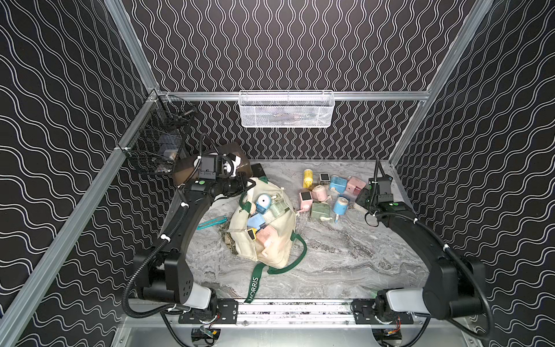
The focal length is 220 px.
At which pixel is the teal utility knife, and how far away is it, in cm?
(223, 219), 98.6 cm
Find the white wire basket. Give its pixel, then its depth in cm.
(316, 111), 88.5 cm
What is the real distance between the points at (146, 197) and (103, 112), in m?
0.356
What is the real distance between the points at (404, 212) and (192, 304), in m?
0.617
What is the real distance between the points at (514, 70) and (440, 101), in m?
0.305
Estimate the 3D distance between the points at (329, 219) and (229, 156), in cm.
50.6
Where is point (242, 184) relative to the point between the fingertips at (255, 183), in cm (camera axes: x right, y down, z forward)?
-3.0, 0.4, -10.7
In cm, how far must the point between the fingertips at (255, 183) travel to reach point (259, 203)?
12.9
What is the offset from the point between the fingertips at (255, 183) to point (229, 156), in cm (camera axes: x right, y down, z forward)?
-8.4, -9.6, -5.8
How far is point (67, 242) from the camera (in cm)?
52.0
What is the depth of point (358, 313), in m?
0.752
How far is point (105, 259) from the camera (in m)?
0.680
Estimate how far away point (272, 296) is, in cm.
79.5
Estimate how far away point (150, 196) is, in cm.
91.5
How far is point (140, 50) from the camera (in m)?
0.810
